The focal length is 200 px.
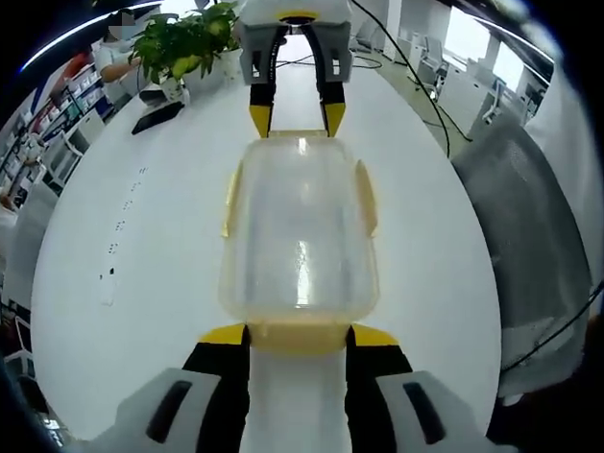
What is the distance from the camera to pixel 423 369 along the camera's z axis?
0.485 ft

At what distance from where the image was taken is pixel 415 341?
16.5 centimetres

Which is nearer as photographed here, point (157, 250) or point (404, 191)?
point (157, 250)

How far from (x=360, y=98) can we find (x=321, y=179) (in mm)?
343

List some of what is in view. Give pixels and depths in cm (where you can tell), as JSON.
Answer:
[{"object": "round white desk", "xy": [139, 245], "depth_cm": 22.1}, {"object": "box", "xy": [230, 202]}]

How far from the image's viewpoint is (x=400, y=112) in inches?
14.79

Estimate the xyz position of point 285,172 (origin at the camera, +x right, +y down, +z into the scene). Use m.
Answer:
(-0.017, -0.057, 0.208)

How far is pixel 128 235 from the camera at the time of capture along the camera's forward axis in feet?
0.751

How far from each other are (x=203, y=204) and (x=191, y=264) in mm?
84

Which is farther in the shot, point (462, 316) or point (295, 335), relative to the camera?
point (462, 316)

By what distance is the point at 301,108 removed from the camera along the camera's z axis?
1.193 feet

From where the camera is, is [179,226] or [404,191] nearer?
[179,226]

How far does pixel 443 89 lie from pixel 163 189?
10.799 feet

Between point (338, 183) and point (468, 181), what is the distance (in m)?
0.289

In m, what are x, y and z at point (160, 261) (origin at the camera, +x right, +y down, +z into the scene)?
(-0.179, 0.043, 0.210)

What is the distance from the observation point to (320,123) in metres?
0.336

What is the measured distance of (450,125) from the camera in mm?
1819

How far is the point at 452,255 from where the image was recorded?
210mm
